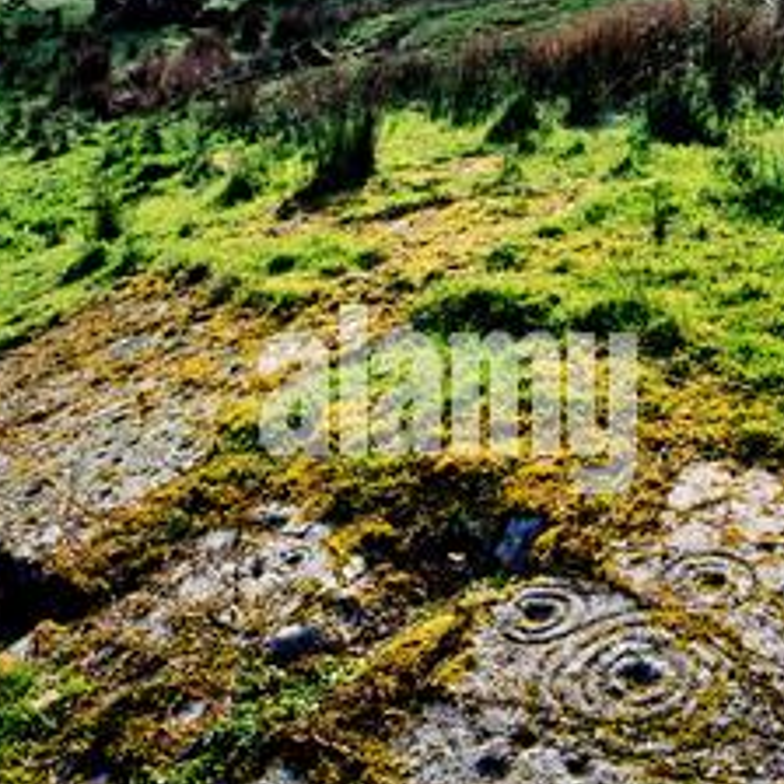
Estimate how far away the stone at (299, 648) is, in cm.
335.9
